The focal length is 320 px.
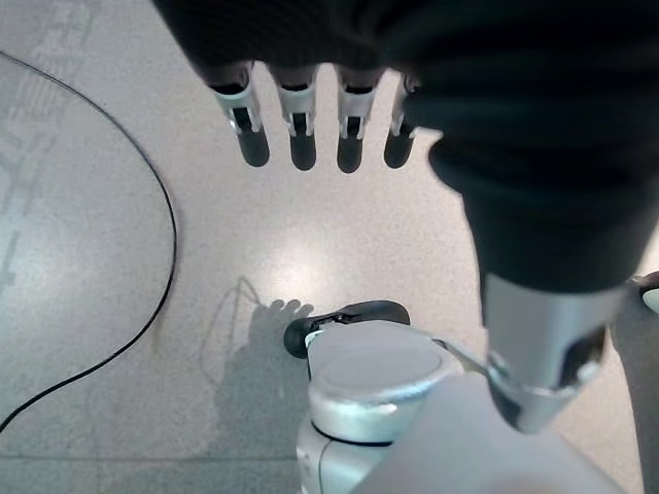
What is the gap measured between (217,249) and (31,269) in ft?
0.887

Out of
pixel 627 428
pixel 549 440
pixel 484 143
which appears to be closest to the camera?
pixel 484 143

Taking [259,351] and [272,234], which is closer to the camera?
[259,351]

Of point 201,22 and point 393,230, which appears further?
point 393,230

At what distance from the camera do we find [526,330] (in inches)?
3.08

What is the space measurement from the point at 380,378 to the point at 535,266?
14.8 cm

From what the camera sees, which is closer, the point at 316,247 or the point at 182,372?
the point at 182,372

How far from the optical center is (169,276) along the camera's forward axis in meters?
0.499

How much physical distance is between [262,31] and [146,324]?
464mm

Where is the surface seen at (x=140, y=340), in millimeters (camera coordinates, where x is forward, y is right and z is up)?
(473, -287, -109)

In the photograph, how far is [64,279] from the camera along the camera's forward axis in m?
0.483

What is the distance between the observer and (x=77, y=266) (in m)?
0.489

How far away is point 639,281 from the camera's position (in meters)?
0.597

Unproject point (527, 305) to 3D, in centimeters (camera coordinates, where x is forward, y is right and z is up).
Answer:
(7.4, 4.4, -0.9)

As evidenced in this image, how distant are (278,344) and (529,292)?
17.77 inches

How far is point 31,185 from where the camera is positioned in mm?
512

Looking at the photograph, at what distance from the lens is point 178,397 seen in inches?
18.05

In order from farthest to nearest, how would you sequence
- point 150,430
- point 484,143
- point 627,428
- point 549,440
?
point 627,428, point 150,430, point 549,440, point 484,143

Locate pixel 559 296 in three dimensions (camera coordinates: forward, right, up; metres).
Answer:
(0.069, 0.048, -0.007)

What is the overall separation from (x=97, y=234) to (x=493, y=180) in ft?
1.966

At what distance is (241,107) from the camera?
133 millimetres

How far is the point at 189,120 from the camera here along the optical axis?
22.51 inches

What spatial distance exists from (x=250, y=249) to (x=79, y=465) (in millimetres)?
368
